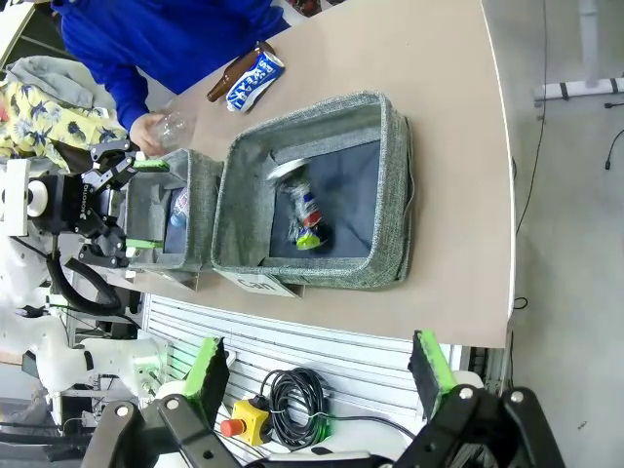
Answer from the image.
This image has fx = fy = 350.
Operator: Estimate how far from the lens the red push-button at column 242, row 425 is. I need it in mm. Number only.
Robot: 633
Operator: Which is closer: the surface at column 459, row 56, the surface at column 141, row 361?
Robot: surface at column 459, row 56
Operator: How far is the surface at column 379, row 338 from me, looking through this camera in mm? Number only.
Robot: 563
